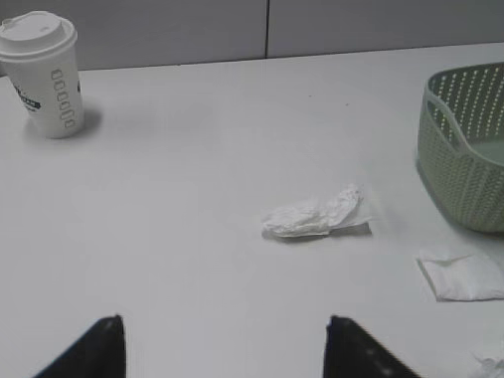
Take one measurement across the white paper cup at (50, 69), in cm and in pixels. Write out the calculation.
True size ≈ 7.5 cm
Opposite edges: (16, 91), (75, 55)
Apparent size = √((75 - 16)² + (91 - 55)²) = 69 px
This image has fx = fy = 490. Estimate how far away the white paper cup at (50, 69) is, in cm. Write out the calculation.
Depth = focal length · true size / apparent size = 490 · 7.5 / 69 = 53.3 cm
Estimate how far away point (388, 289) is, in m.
0.418
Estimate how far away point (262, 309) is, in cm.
40.9
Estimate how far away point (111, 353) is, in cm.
10.6
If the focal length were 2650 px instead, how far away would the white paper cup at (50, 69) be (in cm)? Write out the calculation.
Depth = focal length · true size / apparent size = 2650 · 7.5 / 69 = 288.0 cm
